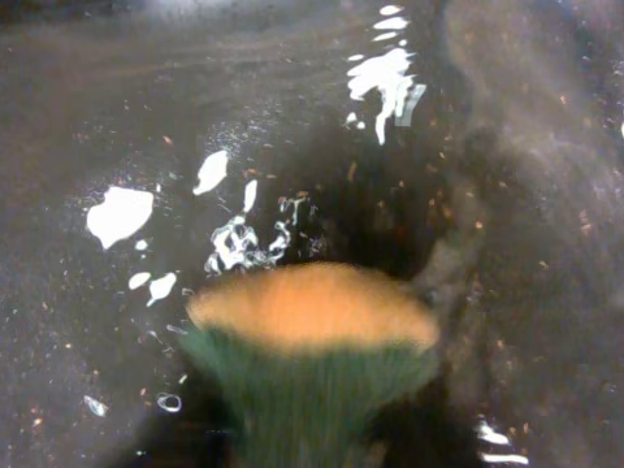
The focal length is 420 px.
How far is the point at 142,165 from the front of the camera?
0.320 ft

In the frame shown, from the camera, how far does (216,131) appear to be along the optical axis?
0.319 feet

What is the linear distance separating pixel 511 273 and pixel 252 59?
77mm

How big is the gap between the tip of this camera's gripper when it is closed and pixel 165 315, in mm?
34

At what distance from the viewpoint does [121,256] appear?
3.85 inches

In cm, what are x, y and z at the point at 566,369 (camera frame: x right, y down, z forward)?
(5.8, 3.1, 9.8)

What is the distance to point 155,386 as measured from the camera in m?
0.10

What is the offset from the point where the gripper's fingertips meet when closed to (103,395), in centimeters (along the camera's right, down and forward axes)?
(-4.6, 0.4, 0.4)

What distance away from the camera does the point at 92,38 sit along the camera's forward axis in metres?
0.10

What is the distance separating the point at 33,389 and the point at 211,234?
5.8 cm

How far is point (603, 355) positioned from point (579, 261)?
0.87 inches

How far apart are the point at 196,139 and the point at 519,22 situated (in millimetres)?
78

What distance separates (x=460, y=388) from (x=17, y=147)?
0.389 feet

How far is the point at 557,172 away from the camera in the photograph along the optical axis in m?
0.10

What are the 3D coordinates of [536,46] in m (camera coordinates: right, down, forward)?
(0.050, -0.042, 0.096)

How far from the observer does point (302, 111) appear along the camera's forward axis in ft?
0.32

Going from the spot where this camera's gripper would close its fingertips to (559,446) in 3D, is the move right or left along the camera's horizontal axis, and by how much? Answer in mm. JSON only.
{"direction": "right", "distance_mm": 61}

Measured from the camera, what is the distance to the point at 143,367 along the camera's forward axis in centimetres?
9.8

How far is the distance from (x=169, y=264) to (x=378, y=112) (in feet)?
0.20

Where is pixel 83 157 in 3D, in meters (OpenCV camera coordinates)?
(-0.054, -0.018, 0.097)

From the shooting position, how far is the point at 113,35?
0.318 ft
